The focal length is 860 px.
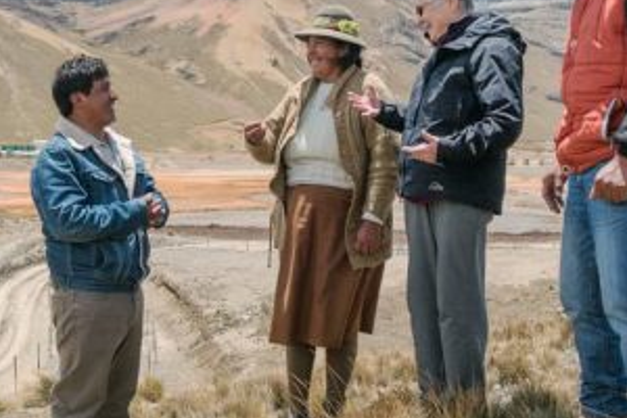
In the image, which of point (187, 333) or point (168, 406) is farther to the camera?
point (187, 333)

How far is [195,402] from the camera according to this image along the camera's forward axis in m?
6.62

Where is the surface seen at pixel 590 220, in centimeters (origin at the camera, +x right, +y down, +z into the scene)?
(118, 5, 372)

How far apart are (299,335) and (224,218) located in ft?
106

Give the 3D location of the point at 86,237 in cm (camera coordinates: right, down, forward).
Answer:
(-104, 13, 390)

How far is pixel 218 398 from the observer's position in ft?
21.9

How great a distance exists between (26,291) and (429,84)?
708 inches

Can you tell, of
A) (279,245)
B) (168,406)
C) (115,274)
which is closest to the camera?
(115,274)

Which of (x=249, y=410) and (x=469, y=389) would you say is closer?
(x=469, y=389)

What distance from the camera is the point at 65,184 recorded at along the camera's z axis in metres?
3.98

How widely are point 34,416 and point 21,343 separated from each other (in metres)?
6.37

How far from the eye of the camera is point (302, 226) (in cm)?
460

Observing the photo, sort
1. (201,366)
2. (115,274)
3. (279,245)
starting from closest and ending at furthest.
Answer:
(115,274), (279,245), (201,366)

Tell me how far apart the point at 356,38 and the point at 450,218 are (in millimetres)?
1190

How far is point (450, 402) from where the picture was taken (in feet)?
13.8

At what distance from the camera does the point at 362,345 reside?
12600mm

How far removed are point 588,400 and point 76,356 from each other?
2394mm

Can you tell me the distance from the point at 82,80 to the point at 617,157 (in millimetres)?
2445

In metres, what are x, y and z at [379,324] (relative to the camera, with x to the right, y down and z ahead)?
(1.11, 1.96, 14.78)

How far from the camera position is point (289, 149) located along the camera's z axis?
4721mm

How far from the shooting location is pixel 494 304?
16.0m

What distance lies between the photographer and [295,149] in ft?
15.4

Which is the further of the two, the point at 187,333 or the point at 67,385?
the point at 187,333
